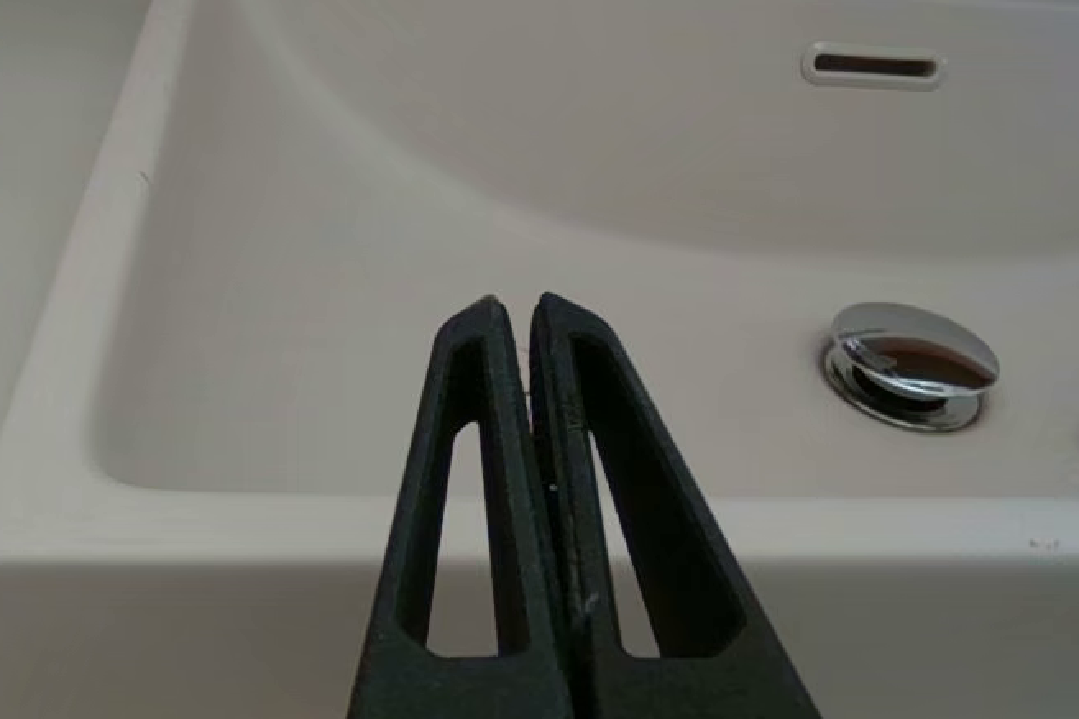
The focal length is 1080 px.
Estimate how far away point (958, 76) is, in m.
0.508
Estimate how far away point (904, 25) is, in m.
0.496
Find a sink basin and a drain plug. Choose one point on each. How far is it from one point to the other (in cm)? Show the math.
Sink basin: pixel (449, 115), depth ≈ 48.8 cm
Drain plug: pixel (909, 365), depth ≈ 45.0 cm
Difference in the image plane ≈ 22.3 cm
Depth difference = 48.8 - 45.0 = 3.8 cm
Total distance = √(difference in the image plane² + depth difference²) = √(22.3² + 3.8²) = 22.6 cm
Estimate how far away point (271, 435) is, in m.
0.314
